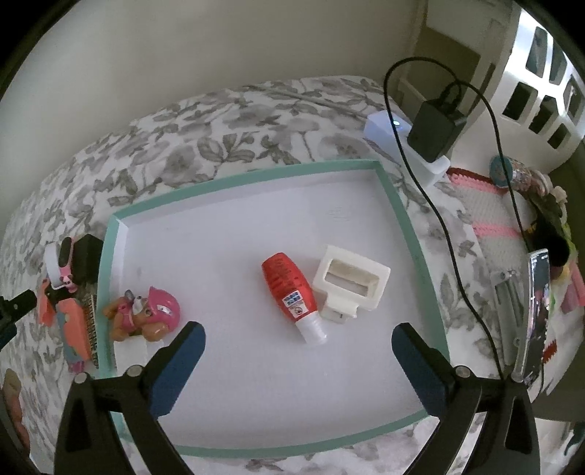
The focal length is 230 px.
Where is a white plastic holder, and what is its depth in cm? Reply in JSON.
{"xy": [350, 282], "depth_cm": 16.0}
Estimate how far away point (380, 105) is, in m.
0.289
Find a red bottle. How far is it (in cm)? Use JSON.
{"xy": [289, 288], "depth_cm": 16.1}
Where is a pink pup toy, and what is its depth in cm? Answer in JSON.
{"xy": [145, 314], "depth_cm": 13.9}
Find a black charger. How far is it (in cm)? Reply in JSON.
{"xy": [434, 128], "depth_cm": 16.6}
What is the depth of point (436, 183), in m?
0.228
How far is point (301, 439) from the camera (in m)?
0.136
